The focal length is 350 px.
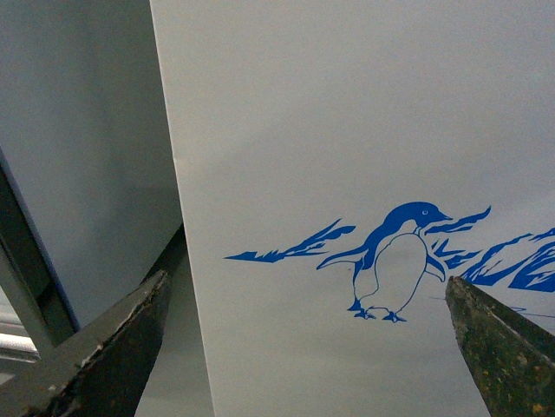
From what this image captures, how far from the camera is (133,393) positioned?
81 mm

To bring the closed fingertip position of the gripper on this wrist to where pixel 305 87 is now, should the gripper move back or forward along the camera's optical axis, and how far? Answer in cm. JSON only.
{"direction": "forward", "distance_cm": 11.8}

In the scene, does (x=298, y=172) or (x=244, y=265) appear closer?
(x=298, y=172)

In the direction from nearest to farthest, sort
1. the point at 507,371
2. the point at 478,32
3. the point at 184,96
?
the point at 507,371, the point at 478,32, the point at 184,96

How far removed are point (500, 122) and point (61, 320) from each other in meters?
0.57

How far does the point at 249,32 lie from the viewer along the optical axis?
20.7 centimetres

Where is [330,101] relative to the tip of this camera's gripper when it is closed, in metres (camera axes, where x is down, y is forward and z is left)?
(-0.093, 0.120, -0.025)

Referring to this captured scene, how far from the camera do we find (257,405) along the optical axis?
42.1cm

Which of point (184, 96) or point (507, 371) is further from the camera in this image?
point (184, 96)

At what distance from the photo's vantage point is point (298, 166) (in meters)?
0.25

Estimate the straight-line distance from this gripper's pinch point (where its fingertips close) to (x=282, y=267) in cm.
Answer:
20.8

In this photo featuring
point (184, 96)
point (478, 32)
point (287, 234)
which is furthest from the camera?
point (287, 234)

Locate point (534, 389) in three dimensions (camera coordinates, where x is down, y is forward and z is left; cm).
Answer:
(3.6, 7.0, -5.2)

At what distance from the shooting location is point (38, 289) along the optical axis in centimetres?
45.0

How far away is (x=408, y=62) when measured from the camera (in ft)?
0.67

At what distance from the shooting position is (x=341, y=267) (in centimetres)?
29.8

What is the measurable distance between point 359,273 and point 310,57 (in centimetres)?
17.8

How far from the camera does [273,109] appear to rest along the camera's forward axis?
0.755ft

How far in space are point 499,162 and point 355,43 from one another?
0.12 metres

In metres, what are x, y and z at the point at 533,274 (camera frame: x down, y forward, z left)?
(0.049, 0.275, -0.206)

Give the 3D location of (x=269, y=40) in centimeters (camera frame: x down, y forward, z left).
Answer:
(-10.4, 20.8, 0.5)

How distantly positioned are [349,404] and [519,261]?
24.2 centimetres

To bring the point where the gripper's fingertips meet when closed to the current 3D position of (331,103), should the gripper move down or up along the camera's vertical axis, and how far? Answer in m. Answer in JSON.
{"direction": "up", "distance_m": 0.092}

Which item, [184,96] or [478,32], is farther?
[184,96]

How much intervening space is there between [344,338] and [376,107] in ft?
0.74

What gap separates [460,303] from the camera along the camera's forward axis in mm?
94

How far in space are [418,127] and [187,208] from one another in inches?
7.37
